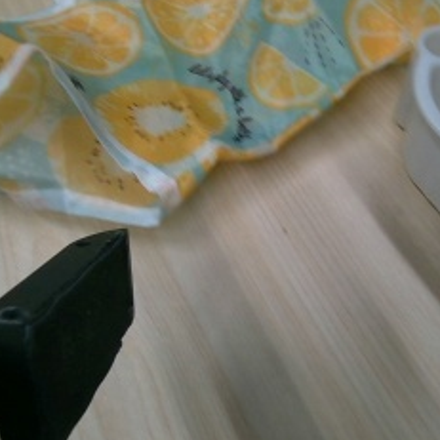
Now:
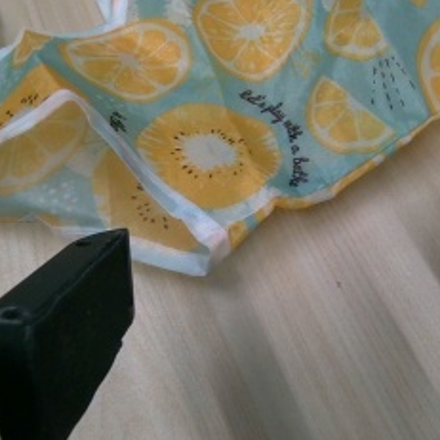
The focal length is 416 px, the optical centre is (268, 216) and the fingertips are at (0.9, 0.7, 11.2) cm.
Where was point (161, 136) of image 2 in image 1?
[116, 104]
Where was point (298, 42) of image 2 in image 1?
[239, 15]
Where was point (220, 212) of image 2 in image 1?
[169, 166]
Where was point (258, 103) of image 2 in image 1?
[205, 75]
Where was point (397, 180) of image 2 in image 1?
[335, 134]
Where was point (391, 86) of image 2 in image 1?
[322, 46]
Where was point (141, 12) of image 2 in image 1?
out of view
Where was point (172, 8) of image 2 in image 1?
out of view
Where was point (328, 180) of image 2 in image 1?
[270, 134]
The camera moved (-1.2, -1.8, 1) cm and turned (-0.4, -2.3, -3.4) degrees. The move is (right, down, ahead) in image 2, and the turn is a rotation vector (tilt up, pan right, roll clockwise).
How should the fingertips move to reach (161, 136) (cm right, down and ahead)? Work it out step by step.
Match in image 1: (116, 104)
Lens distortion: small
Corrected for the turn = (116, 104) rotated by (0.4, 2.3, 3.4) degrees = (141, 94)
Disparity in y = 94 - 136 = -42 px
Pixels from centre = 94 - 216 = -122 px
Depth = (focal length * move down - pixels from centre * move ahead) / disparity = (416 * (-1.8) - (-122) * 1) / (-42) = (-748.8 - (-122)) / (-42) = -626.8 / (-42) = 14.9 cm
Right of the camera = (x - centre x) * depth / focal length = (161 - 268) * 14.9 / 416 = -3.8 cm
Down from the camera = (y - centre y) * depth / focal length = (136 - 216) * 14.9 / 416 = -2.9 cm
Offset = (right, down, depth) - fingertips = (-3.8, -2.9, 14.9) - (0.9, 0.7, 11.2) = (-4.7, -3.6, 3.7) cm
Would closing now pinch that exact spot? no
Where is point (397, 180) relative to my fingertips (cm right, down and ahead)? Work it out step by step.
Match in image 1: (335, 134)
Lens distortion: small
Corrected for the turn = (335, 134) rotated by (0.4, 2.3, 3.4) degrees = (357, 135)
Disparity in y = 135 - 180 = -45 px
Pixels from centre = 135 - 216 = -81 px
Depth = (focal length * move down - pixels from centre * move ahead) / disparity = (416 * (-1.8) - (-81) * 1) / (-45) = (-748.8 - (-81)) / (-45) = -667.8 / (-45) = 14.8 cm
Right of the camera = (x - centre x) * depth / focal length = (397 - 268) * 14.8 / 416 = 4.6 cm
Down from the camera = (y - centre y) * depth / focal length = (180 - 216) * 14.8 / 416 = -1.3 cm
Offset = (right, down, depth) - fingertips = (4.6, -1.3, 14.8) - (0.9, 0.7, 11.2) = (3.7, -2.0, 3.6) cm
Would closing now pinch that exact spot? no
